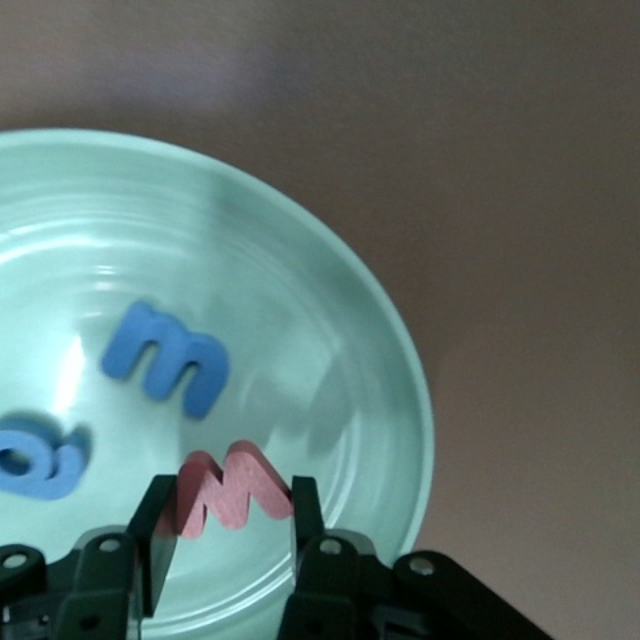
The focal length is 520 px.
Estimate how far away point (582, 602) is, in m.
0.218
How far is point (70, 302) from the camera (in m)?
0.156
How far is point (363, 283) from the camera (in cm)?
13.4
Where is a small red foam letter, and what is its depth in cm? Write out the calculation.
Pixel: (215, 490)
Edges: (178, 498), (279, 475)
Apparent span = sqrt((279 - 178)**2 + (498 - 475)**2) = 104 px
Physical span ~ 3.0 cm
Distance from the camera = focal length * physical span / apparent span = 520 * 3.0 / 104 = 15.0 cm
